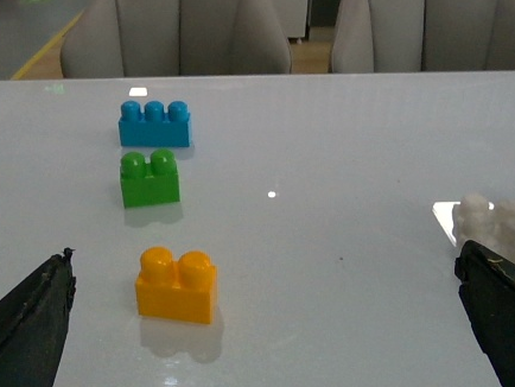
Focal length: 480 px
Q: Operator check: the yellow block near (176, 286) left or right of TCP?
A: My answer: left.
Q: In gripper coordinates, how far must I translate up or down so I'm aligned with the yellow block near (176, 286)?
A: Shift 219 millimeters down.
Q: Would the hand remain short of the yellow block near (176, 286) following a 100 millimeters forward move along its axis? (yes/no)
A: yes
